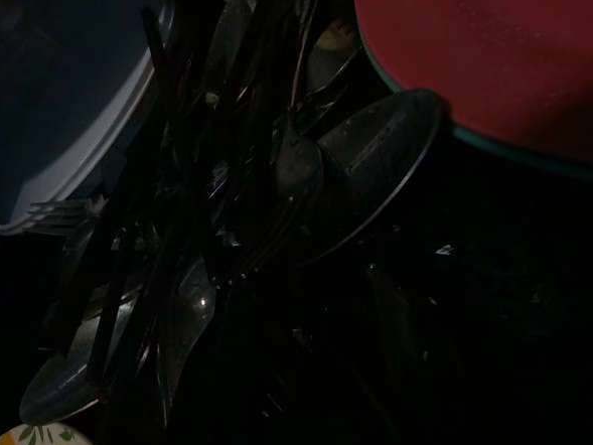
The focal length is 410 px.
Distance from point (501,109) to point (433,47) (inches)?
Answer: 1.4 in
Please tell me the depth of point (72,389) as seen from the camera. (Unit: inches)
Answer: 6.5 in
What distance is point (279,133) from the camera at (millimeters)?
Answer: 155 mm
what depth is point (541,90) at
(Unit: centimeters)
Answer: 10.1 cm
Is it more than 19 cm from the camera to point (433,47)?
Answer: no
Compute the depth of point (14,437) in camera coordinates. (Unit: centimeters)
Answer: 18.2 cm
